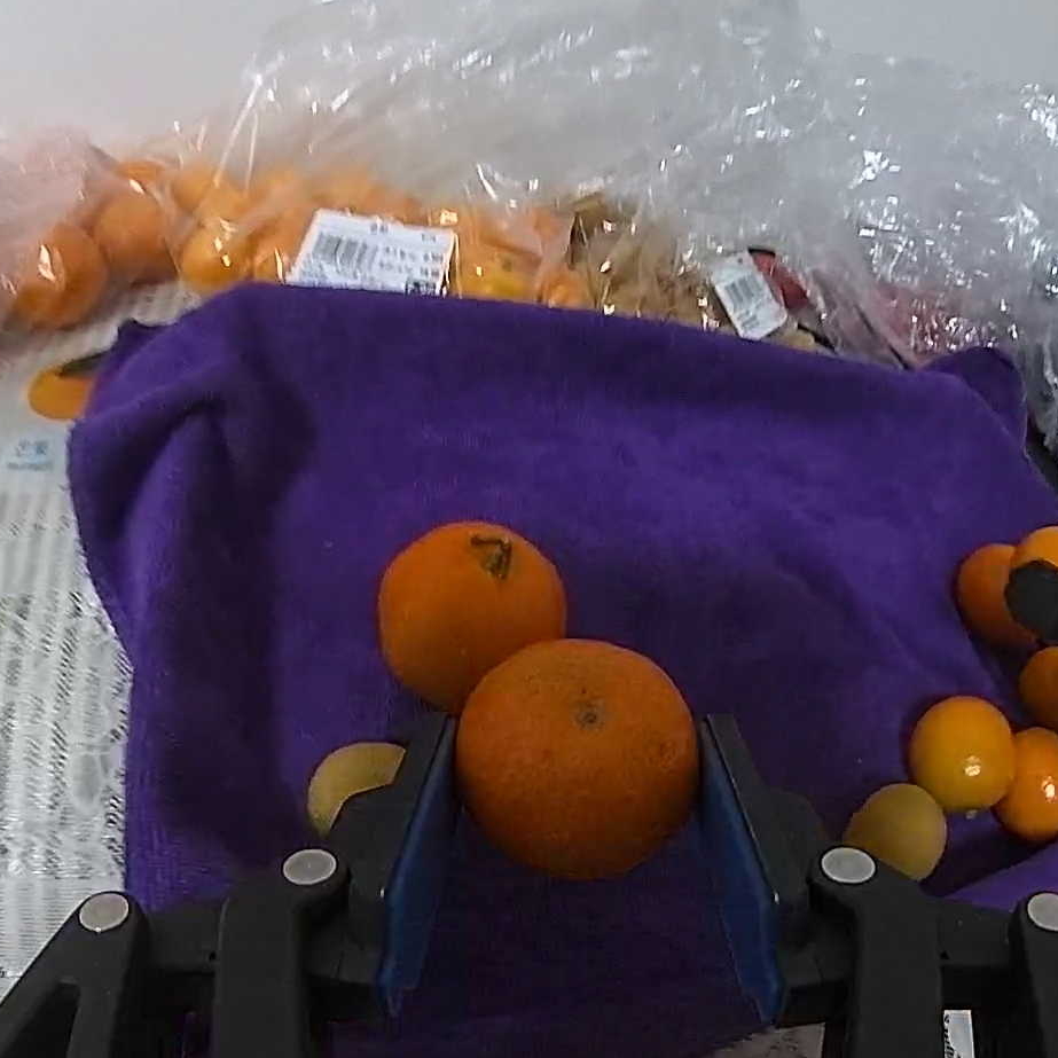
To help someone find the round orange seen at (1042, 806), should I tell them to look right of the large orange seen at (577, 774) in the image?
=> yes
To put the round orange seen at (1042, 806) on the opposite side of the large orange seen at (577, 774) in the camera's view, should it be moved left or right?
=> left
